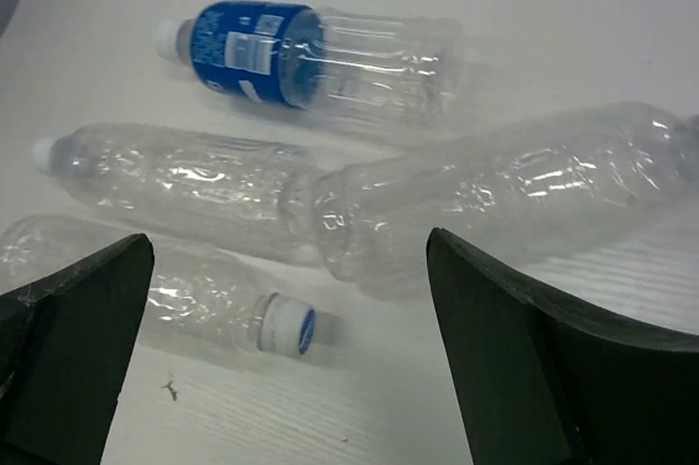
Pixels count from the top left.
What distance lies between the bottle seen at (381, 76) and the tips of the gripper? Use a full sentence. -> The gap between the jaw tips and the bottle seen at (381, 76) is about 20.6 cm.
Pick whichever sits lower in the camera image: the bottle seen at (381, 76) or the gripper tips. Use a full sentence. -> The gripper tips are lower in the camera image.
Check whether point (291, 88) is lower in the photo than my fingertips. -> No.
